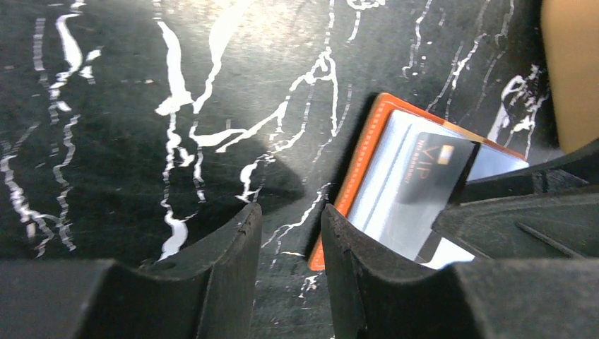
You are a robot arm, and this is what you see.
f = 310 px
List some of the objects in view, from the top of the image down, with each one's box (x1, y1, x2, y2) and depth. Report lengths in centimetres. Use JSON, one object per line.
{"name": "brown cardboard box", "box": [542, 0, 599, 153], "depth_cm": 17.1}
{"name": "white tray with orange rim", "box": [335, 93, 528, 268], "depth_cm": 16.2}

